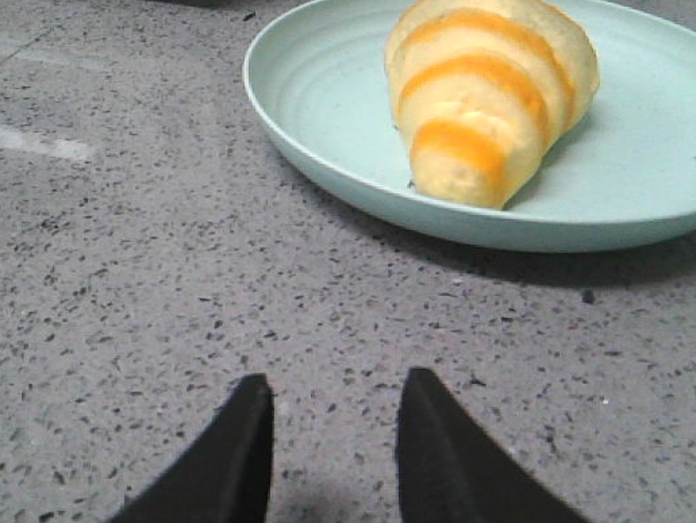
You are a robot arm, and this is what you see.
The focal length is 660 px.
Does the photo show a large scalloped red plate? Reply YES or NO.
NO
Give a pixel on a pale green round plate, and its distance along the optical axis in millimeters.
(314,92), 275 mm
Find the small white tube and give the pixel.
I'd need a view that shows the small white tube, and this one doesn't.
